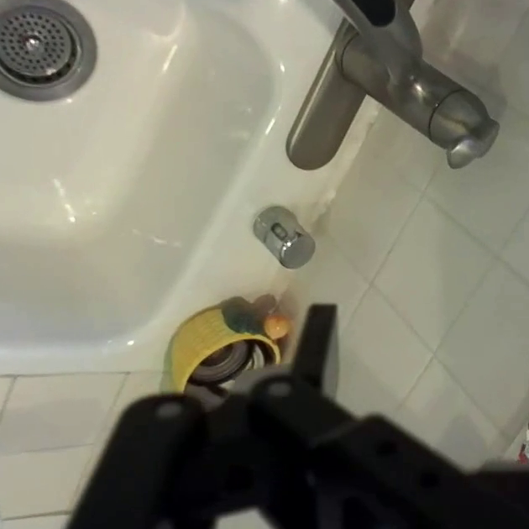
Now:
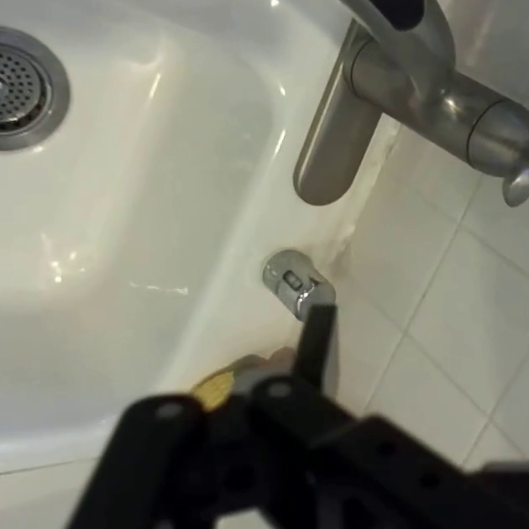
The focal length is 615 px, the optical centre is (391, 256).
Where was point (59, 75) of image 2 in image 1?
[89, 39]
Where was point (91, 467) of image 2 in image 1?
[92, 381]
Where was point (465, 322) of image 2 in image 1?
[421, 275]
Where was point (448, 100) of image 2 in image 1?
[417, 85]
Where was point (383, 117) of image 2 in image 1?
[366, 98]
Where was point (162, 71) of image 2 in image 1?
[178, 43]
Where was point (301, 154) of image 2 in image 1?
[294, 126]
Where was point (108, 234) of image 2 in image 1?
[118, 184]
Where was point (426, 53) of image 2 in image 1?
[397, 46]
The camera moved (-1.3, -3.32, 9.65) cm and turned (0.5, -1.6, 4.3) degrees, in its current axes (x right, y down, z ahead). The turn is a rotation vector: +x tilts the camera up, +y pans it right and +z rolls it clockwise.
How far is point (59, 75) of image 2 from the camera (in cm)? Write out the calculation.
In image 1: (89, 39)
Lens distortion: small
Corrected for the turn = (89, 39) rotated by (-0.5, 1.6, -4.3) degrees = (96, 70)
Shift in x = 96 - 59 = 37 px
Pixels from centre = 96 - 391 = -295 px
Depth = (focal length × move right - pixels from centre × move ahead) / shift = (615 × (-1.3) - (-295) × 9.65) / 37 = (-799.5 - (-2846.75)) / 37 = 2047.25 / 37 = 55.3 cm
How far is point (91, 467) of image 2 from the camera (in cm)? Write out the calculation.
In image 1: (92, 381)
Lens distortion: small
Corrected for the turn = (92, 381) rotated by (-0.5, 1.6, -4.3) degrees = (123, 406)
Shift in y = 406 - 467 = -61 px
Pixels from centre = 406 - 256 = 150 px
Depth = (focal length × move down - pixels from centre × move ahead) / shift = (615 × (-3.32) - 150 × 9.65) / (-61) = (-2041.8 - 1447.5) / (-61) = -3489.3 / (-61) = 57.2 cm
